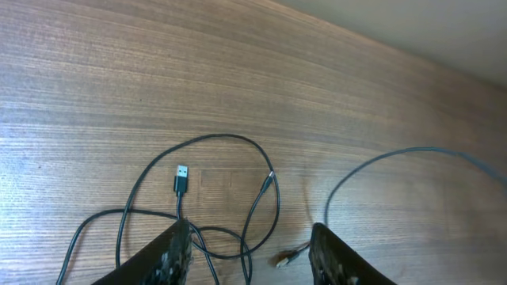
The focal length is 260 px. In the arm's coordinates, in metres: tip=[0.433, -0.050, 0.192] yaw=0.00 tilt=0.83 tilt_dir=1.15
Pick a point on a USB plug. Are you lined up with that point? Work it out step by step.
USB plug: at (181, 178)
Spot straight below the gripper: (173, 223)
Offset right in the picture ~ 0.003 m
Offset up in the picture ~ 0.048 m
Picture right, in the arm's axes = (cos(yaw), sin(yaw)) = (cos(0.00), sin(0.00)) = (1.000, 0.000)
Picture up, in the arm's axes = (-sin(yaw), cos(yaw)) = (0.000, 1.000)
Move = offset right * picture right + offset up * picture up = 0.003 * (1.000, 0.000) + 0.048 * (0.000, 1.000) = (0.003, 0.048) m
Target = tip + move = (0.433, -0.050) + (0.003, 0.048) = (0.436, -0.002) m
Length of the move = sqrt(0.003**2 + 0.048**2) = 0.048 m
Lined up (within 0.02 m)? 0.048 >= 0.02, so no
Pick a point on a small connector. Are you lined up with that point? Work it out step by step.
Small connector: at (286, 258)
Spot straight below the gripper: (173, 223)
Offset right in the picture ~ 0.141 m
Offset up in the picture ~ -0.041 m
Picture right, in the arm's axes = (cos(yaw), sin(yaw)) = (cos(0.00), sin(0.00)) = (1.000, 0.000)
Picture up, in the arm's axes = (-sin(yaw), cos(yaw)) = (0.000, 1.000)
Move = offset right * picture right + offset up * picture up = 0.141 * (1.000, 0.000) + (-0.041) * (0.000, 1.000) = (0.141, -0.041) m
Target = tip + move = (0.433, -0.050) + (0.141, -0.041) = (0.574, -0.091) m
Length of the move = sqrt(0.141**2 + (-0.041)**2) = 0.147 m
Lined up (within 0.02 m)? 0.147 >= 0.02, so no
